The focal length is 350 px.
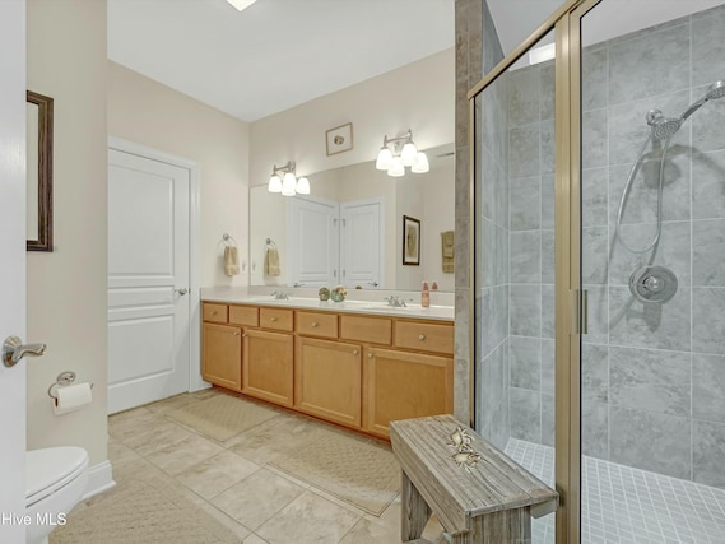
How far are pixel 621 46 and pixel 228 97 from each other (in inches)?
112

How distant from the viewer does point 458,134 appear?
5.30 ft

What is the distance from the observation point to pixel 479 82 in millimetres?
1516

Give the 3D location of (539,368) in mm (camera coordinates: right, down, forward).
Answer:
(849, 465, 1705)

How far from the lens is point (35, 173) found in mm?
1484

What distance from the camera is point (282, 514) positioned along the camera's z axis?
60.8 inches

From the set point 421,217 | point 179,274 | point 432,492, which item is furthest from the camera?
point 179,274

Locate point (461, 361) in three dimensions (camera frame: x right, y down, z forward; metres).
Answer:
(0.44, 0.40, 1.57)

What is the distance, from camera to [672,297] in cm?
158

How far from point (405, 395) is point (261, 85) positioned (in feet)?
8.82

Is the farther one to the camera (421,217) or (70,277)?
(421,217)

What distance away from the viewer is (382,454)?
206 cm

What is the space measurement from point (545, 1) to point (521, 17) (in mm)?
119

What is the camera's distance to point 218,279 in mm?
3335

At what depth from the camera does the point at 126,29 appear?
2.25m

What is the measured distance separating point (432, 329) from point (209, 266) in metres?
2.25

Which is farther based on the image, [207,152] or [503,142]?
[207,152]

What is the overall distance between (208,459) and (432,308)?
1619 mm

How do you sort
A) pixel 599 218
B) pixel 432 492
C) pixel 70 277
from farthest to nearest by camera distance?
1. pixel 70 277
2. pixel 599 218
3. pixel 432 492

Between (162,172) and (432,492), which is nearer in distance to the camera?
(432,492)

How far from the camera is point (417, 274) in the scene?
8.47ft

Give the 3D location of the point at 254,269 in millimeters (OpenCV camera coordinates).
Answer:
(-1104, -26, 3571)

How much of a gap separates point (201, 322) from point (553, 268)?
2914mm
